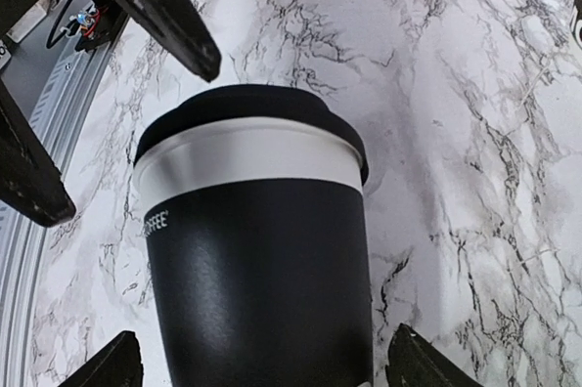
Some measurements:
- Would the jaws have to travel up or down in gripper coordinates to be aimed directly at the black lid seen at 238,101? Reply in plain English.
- For pointing at the black lid seen at 238,101, the required vertical shift in the gripper's frame is up.
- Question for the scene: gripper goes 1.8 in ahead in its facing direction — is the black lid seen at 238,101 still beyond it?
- no
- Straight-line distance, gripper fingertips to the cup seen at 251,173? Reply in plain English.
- The distance from the fingertips to the cup seen at 251,173 is 5.5 cm.
